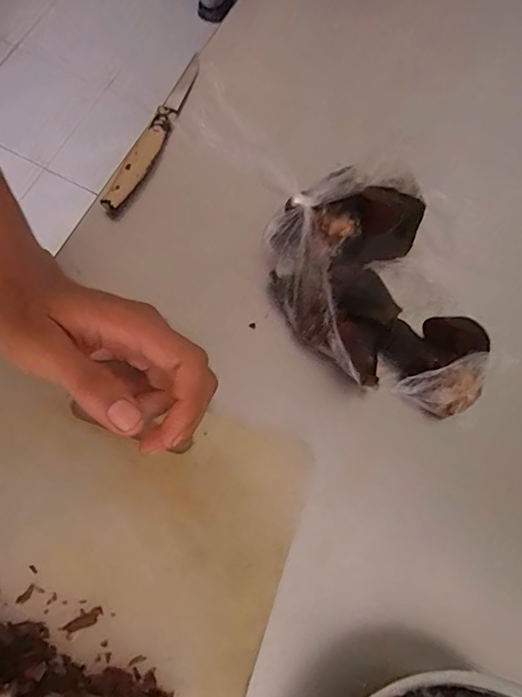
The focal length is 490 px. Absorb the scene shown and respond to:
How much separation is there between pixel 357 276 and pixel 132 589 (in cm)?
24.0

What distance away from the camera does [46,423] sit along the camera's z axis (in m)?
0.288

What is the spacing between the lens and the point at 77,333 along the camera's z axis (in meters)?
0.245

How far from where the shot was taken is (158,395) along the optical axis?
10.86 inches

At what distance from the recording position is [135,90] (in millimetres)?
1282

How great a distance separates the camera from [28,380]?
293 millimetres

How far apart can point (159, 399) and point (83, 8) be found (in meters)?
1.503

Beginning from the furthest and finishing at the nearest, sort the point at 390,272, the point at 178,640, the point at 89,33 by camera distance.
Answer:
the point at 89,33 → the point at 390,272 → the point at 178,640

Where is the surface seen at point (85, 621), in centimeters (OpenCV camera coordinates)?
(-9.8, 15.2, 26.2)

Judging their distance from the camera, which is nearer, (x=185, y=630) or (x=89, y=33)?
(x=185, y=630)

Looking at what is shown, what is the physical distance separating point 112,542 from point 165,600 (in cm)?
4.4

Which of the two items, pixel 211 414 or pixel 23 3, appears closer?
pixel 211 414

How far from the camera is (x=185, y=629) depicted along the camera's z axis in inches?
10.39

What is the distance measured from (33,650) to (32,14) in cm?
161.3

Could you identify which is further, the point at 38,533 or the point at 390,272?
the point at 390,272

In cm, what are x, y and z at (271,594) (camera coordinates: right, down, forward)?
(0.5, 13.7, 26.9)

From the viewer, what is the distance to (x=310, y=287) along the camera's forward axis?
32.6 centimetres

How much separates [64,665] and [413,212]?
0.351 m

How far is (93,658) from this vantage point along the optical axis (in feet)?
0.844

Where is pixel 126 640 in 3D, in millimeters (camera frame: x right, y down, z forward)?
(-74, 161, 262)

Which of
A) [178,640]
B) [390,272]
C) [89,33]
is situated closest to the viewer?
[178,640]

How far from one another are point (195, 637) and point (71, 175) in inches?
51.94

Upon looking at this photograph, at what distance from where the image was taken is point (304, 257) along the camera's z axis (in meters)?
0.326
